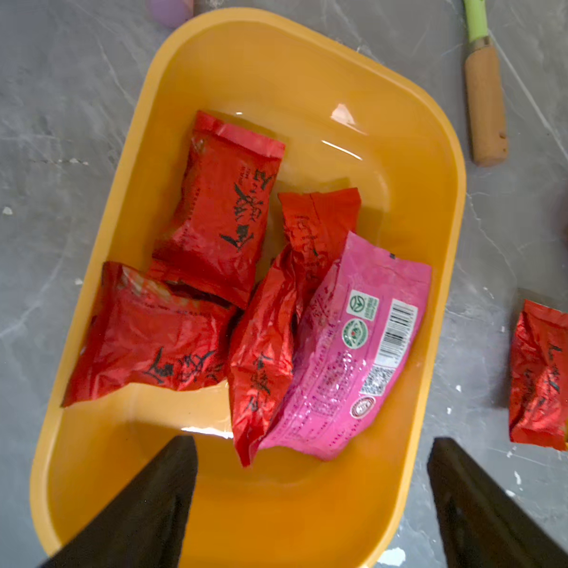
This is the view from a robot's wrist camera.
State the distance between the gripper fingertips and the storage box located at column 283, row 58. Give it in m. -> Around 0.170 m to the storage box located at column 283, row 58.
